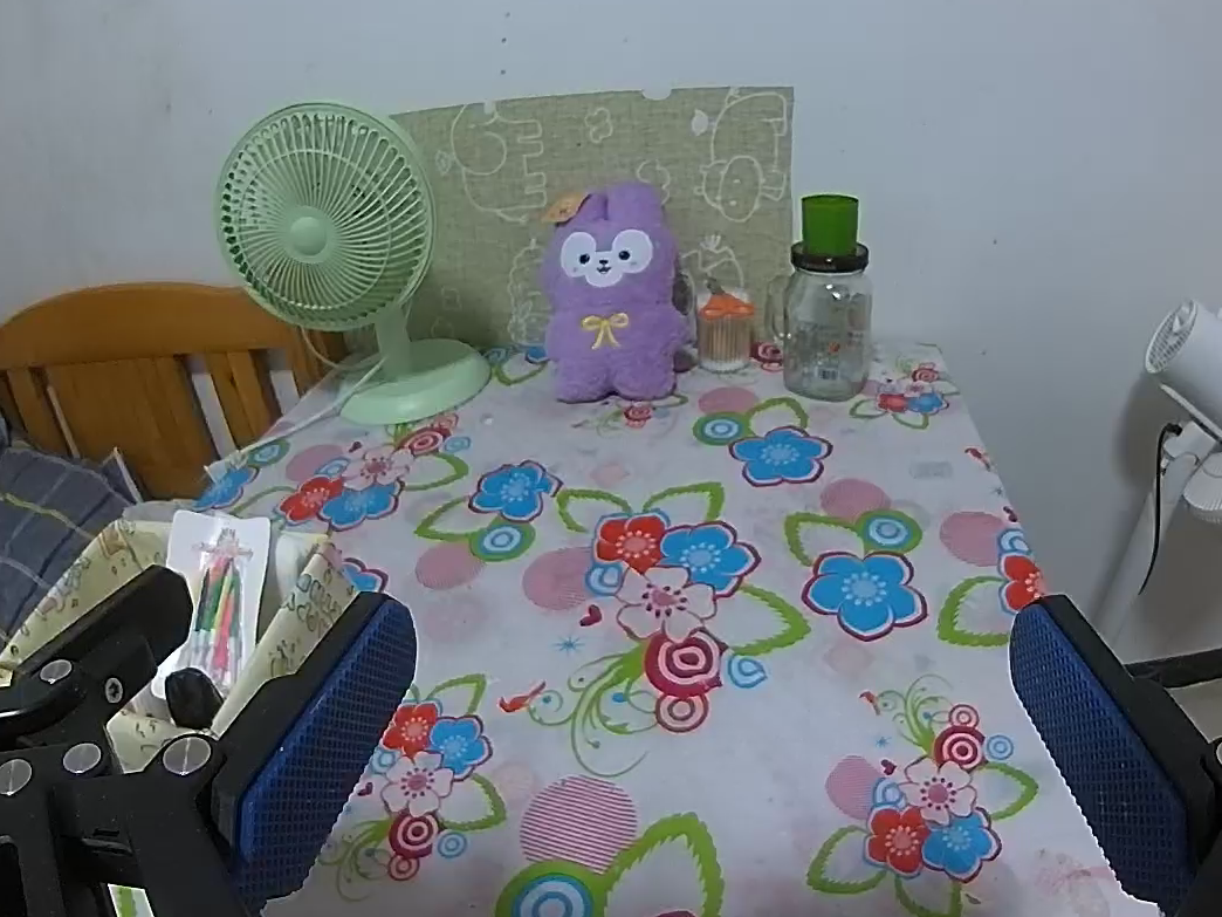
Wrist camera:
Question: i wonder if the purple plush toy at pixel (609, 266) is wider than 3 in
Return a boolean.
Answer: true

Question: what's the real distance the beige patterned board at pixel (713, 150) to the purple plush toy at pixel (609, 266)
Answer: ~17.0 cm

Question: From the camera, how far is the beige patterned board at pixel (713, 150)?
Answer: ~72.3 cm

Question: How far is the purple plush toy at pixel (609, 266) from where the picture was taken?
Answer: ~68.3 cm

